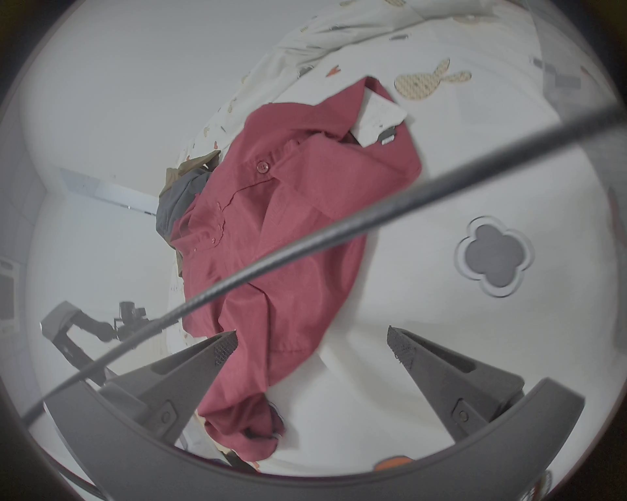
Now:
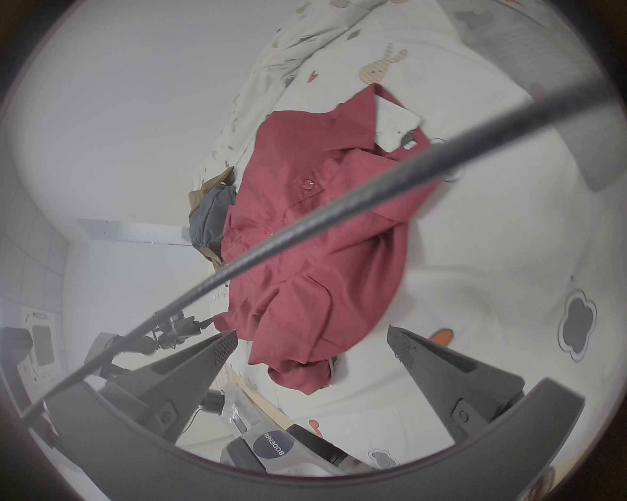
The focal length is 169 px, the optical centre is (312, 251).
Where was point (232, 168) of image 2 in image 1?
[218, 152]
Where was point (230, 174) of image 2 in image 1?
[214, 157]
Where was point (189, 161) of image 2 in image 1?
[181, 132]
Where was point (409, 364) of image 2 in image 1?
on the gripper
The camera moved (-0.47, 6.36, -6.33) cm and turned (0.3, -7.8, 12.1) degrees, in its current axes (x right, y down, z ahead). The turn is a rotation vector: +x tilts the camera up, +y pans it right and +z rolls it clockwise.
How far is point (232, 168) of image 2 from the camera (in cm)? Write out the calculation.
Match in image 1: (218, 152)
Lens distortion: too large to triangulate
Depth ≈ 66.1 cm
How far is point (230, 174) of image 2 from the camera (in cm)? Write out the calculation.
Match in image 1: (214, 157)
Lens distortion: too large to triangulate
Depth ≈ 66.4 cm
